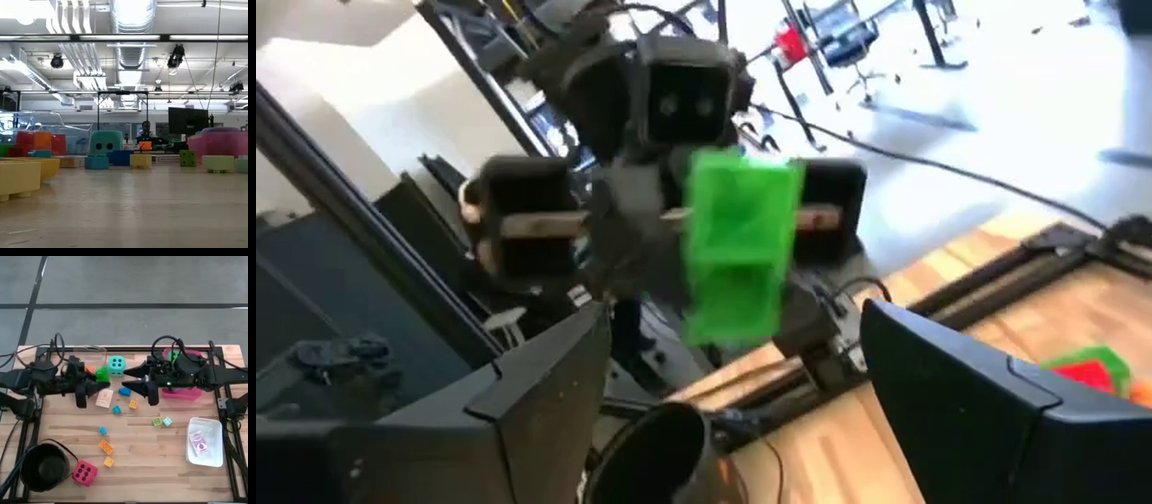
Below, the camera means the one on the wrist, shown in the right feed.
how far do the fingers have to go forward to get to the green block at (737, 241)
Approximately 4 centimetres.

